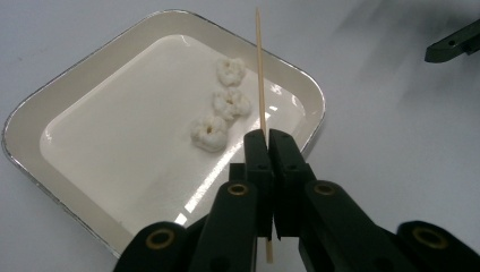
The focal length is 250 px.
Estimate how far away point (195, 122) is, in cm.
16.3
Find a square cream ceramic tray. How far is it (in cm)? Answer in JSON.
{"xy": [97, 139], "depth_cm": 15.3}
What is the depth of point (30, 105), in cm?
14.4
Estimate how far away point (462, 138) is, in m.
0.17
